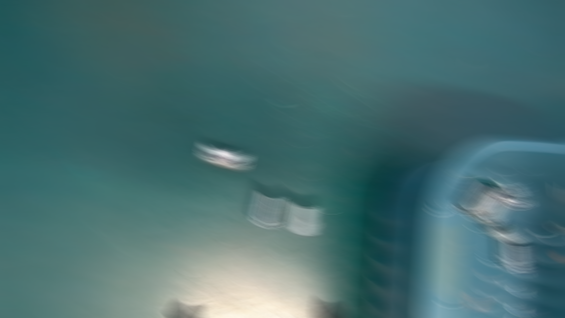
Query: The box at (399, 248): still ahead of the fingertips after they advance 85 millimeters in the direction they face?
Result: nope
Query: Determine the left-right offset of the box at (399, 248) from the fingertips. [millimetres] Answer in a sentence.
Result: The off-center distance of the box at (399, 248) from the gripper centerline is 91 millimeters to the right.
